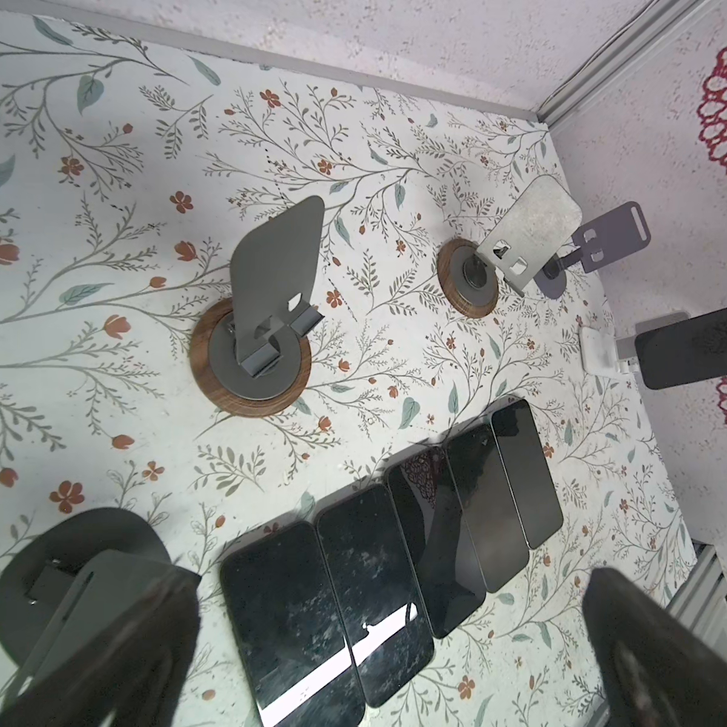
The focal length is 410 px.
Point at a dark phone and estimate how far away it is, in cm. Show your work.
Position in the image: (277, 589)
Opposite edges: (239, 649), (339, 620)
Size in the image = sqrt((339 - 239)^2 + (649 - 620)^2) = 104 px
True size ≈ 7.2 cm
Distance from the camera = focal length * true size / size in the image = 410 * 7.2 / 104 = 28.4 cm
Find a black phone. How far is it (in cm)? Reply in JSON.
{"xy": [519, 445], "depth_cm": 46.1}
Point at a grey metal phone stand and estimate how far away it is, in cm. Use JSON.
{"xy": [248, 339], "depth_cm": 25.1}
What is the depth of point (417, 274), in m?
0.448
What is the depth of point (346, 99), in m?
0.451
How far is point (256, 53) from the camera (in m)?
0.417
